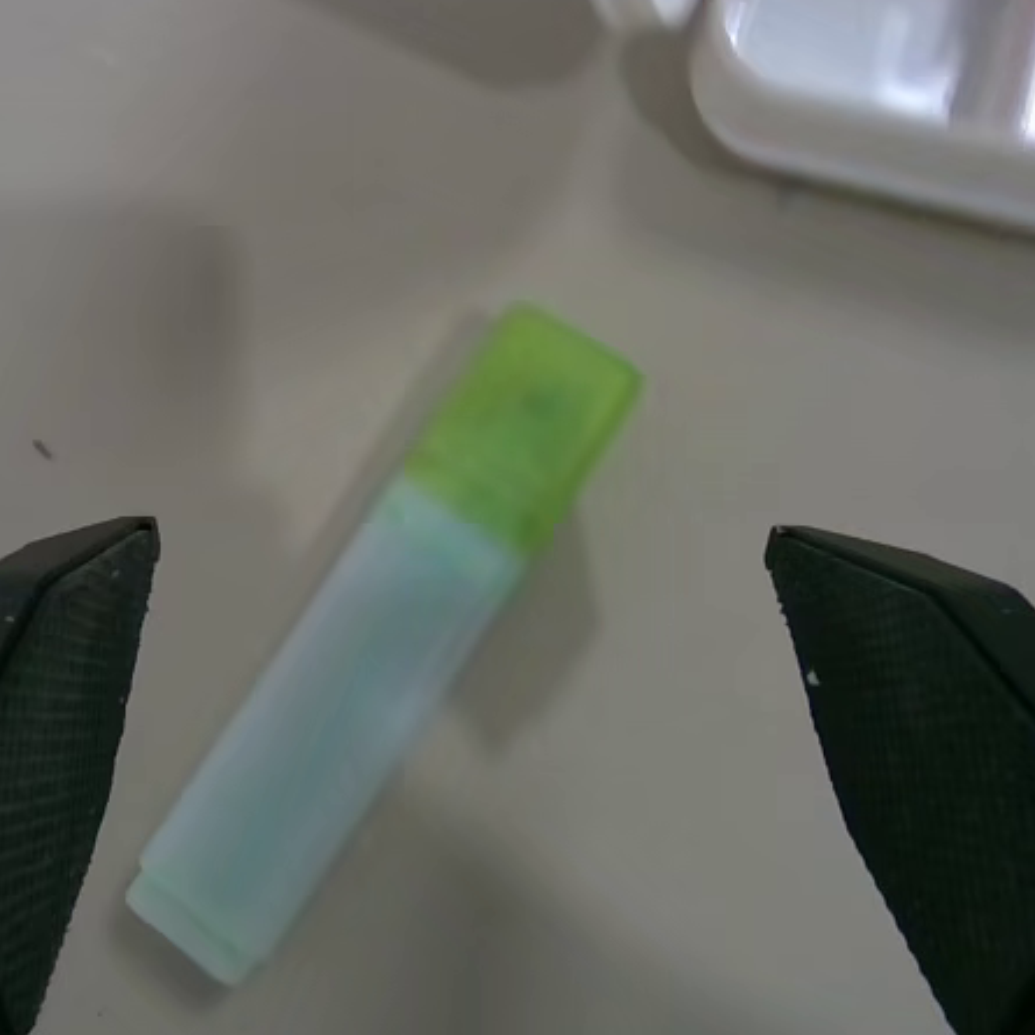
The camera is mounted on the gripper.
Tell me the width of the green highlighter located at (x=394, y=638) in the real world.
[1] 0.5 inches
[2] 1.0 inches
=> [2]
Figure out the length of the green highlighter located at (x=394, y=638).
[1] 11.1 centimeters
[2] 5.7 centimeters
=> [1]
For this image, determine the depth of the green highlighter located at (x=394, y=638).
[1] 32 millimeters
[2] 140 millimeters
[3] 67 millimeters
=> [2]
